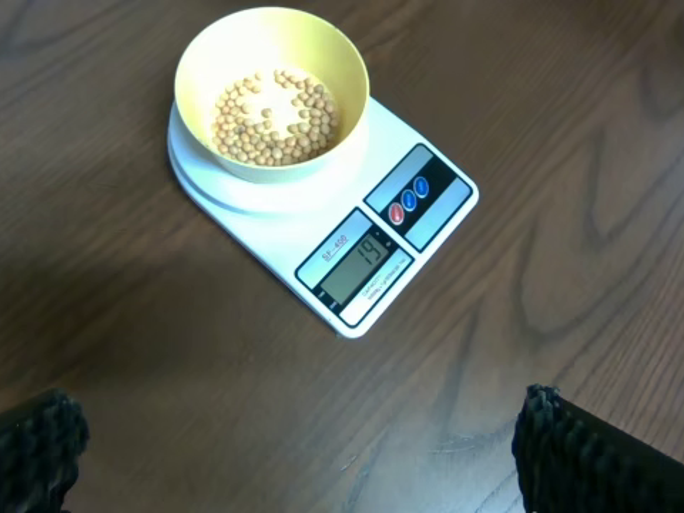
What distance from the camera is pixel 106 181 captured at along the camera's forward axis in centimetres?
33.4

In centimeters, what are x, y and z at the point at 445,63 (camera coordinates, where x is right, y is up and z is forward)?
(8.8, 16.7, 40.6)

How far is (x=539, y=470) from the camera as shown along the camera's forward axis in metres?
0.092

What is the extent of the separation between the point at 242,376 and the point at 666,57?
0.459 m

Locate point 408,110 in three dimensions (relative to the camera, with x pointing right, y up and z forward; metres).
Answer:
(0.054, 0.120, 0.386)

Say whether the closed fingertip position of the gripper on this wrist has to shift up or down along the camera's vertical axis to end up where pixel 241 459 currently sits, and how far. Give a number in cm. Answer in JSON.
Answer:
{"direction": "down", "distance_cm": 9.3}

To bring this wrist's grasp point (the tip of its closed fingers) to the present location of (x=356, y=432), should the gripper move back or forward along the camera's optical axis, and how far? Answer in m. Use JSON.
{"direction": "forward", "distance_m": 0.203}

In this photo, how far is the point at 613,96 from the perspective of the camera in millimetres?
415

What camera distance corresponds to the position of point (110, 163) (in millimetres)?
339

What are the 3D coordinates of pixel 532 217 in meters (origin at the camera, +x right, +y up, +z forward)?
(0.144, 0.030, 0.366)

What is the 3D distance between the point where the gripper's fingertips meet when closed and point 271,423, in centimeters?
21.4

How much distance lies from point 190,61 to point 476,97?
23.7 cm

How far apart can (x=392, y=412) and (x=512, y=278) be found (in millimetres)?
131

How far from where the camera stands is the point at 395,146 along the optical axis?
347 millimetres

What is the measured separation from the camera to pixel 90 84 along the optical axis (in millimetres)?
360

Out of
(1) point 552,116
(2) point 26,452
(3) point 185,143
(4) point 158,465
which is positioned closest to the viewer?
(2) point 26,452

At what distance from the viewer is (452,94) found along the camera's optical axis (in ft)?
1.300

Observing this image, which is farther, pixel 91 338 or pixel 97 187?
pixel 97 187

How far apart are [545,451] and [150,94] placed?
0.374 metres

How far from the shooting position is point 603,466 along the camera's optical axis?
0.075 m

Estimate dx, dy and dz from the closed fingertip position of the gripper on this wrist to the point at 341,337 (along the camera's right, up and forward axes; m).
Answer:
(0.008, -0.021, 0.222)

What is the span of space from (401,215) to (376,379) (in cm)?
11.4

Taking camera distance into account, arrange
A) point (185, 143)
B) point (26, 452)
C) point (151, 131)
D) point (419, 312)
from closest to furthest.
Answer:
point (26, 452), point (185, 143), point (419, 312), point (151, 131)

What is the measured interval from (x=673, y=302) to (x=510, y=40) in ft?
0.831

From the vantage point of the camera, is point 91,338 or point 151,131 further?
point 151,131

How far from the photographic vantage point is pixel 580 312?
1.129ft

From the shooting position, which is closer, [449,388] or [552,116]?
[449,388]
